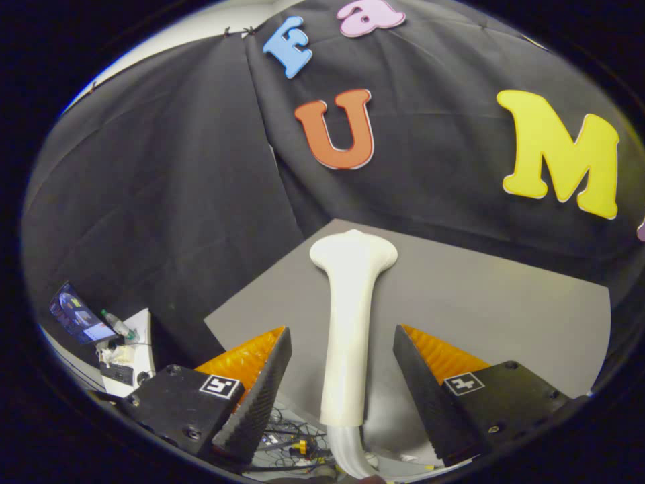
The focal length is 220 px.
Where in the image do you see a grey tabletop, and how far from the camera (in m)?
[486, 302], 0.151 m

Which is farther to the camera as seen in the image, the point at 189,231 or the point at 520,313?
the point at 189,231

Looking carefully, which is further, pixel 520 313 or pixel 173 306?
pixel 173 306

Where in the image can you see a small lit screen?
(81, 314)

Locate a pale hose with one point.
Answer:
(351, 452)

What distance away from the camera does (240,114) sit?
66.7 cm

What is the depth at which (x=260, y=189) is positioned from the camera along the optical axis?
865 millimetres

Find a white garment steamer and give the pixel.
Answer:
(353,269)

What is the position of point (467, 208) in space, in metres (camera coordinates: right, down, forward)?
(0.391, -0.107, 0.488)

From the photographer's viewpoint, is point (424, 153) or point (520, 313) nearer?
point (520, 313)

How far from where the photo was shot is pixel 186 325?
0.776 metres

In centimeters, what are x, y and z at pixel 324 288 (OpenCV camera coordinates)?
(0.2, 5.7, 23.0)

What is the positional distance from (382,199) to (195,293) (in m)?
0.913

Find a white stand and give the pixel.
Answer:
(133, 349)

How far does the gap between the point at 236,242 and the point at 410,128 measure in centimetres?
82.6

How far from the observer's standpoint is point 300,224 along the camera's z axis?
3.354ft

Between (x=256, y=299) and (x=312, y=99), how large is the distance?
0.710 m

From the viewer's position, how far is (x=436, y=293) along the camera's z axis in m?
0.182

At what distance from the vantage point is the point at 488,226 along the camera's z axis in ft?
1.542

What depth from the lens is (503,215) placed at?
1.363ft

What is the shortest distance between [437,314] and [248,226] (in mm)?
872

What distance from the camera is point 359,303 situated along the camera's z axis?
0.160m
